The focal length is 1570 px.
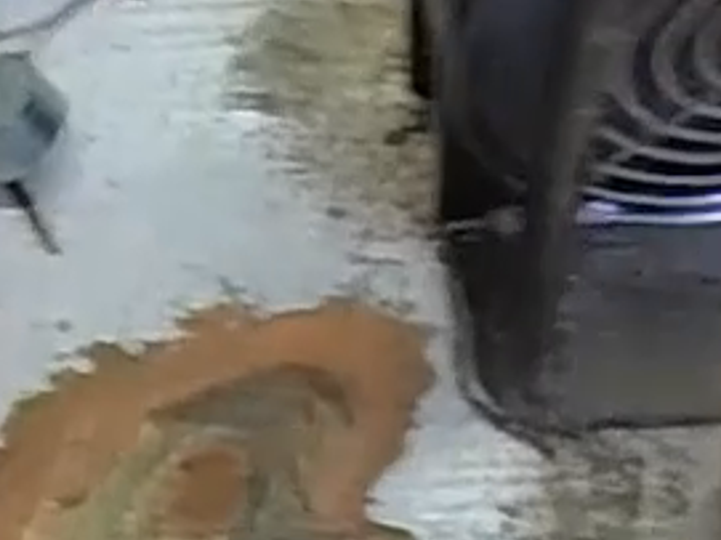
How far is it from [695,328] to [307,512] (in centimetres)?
8.2

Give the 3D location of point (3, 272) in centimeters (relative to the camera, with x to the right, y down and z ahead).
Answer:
(-7.1, 0.1, 31.5)

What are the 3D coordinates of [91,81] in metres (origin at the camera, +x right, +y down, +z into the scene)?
(-0.057, -0.040, 0.336)

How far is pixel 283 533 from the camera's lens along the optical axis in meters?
0.29

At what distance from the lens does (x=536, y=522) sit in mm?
290

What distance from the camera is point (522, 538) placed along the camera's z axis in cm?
28.9

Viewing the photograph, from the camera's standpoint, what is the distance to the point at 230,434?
0.991 feet

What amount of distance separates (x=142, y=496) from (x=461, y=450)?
0.06 m

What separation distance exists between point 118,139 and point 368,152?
0.05 metres

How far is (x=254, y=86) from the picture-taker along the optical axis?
1.109ft

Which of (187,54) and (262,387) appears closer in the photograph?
(262,387)

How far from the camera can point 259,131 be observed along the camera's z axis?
332 mm

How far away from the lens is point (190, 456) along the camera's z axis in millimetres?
300

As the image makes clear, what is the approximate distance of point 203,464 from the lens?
30.0cm

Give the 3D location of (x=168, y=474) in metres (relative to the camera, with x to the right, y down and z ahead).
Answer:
(-0.037, 0.039, 0.299)

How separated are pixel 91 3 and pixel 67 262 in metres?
0.06

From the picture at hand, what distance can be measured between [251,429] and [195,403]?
1.2 cm

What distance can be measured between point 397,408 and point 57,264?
0.247 ft

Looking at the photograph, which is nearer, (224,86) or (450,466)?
(450,466)

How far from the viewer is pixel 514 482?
0.964ft
